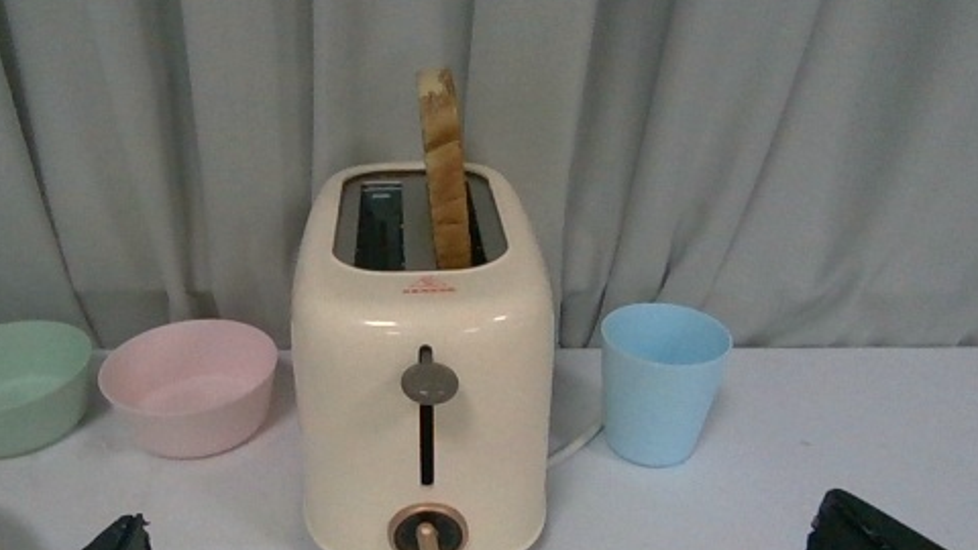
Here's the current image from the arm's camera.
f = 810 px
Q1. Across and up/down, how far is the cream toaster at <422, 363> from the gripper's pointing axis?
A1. 1.0cm to the right, then 11.9cm down

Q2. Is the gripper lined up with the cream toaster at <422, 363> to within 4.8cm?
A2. no

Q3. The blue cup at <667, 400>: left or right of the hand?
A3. right

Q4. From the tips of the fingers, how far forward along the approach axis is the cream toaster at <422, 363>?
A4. 22.7cm

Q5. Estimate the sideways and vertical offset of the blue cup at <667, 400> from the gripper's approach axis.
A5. 15.9cm to the right, then 19.9cm down

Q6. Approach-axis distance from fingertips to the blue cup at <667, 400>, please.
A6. 31.7cm

